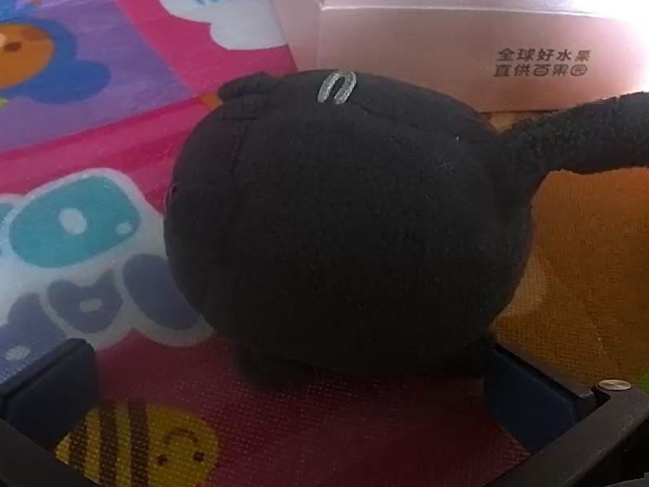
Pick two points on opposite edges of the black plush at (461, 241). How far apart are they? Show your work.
Actual size ≈ 5.3 cm
Edge pixels: (457, 351), (468, 106)
Size in pixels = √((468 − 457)² + (351 − 106)²) = 245 px
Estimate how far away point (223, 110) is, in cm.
13.1
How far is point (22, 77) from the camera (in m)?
0.270
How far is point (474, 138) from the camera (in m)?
0.118
